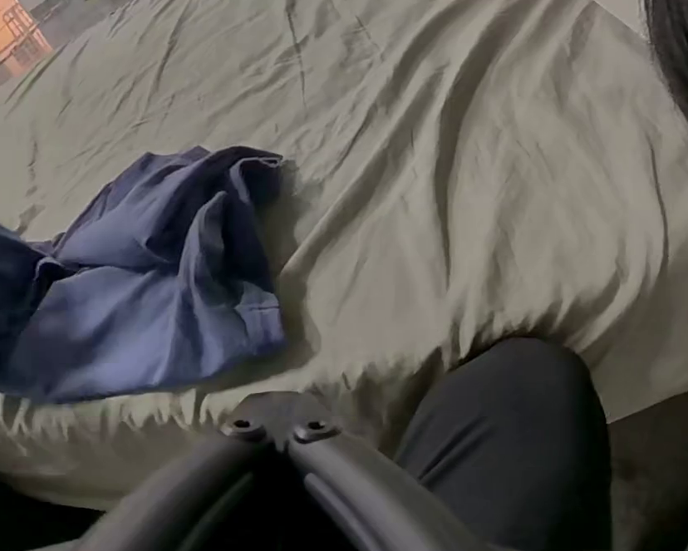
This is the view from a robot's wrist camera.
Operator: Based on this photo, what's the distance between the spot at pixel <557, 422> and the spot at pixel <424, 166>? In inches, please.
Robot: approximately 7.1in
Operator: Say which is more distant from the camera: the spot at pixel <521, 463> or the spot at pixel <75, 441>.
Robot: the spot at pixel <75, 441>
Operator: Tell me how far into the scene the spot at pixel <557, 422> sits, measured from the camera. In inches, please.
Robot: approximately 7.3in
